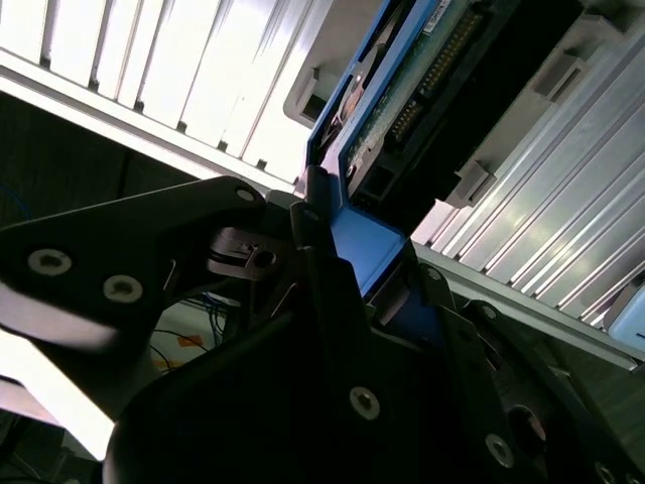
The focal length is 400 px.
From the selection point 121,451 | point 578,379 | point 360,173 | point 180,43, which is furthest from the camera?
point 578,379

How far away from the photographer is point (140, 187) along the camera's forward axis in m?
1.30

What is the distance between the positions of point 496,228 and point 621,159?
13.1 centimetres

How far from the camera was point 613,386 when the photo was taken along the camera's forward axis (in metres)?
1.90

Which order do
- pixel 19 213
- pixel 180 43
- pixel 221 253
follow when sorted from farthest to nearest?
pixel 19 213, pixel 180 43, pixel 221 253

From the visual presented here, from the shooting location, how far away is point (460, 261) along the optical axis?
17.68 inches

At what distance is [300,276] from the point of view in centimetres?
9.2

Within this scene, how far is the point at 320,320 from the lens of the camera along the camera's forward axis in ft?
0.25

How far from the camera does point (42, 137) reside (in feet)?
3.96

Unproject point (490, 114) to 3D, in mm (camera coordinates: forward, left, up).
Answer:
(111, -47, 35)

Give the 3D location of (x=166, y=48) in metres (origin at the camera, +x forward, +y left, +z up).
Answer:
(0.330, 0.129, 0.159)

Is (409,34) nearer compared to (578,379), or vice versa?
(409,34)

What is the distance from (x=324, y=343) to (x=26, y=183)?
1565 mm

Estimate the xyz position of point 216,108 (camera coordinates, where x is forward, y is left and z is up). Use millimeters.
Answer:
(357, 95, 118)

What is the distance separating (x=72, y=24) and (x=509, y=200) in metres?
0.43

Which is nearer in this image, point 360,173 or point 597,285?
point 360,173

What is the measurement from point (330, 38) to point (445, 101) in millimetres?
244

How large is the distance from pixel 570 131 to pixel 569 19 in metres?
0.33

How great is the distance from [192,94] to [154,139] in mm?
61

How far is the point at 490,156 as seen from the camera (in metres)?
0.38

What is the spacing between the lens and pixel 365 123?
0.507 ft

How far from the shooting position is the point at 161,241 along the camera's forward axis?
8.5cm

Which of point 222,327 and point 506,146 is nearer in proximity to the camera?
point 506,146
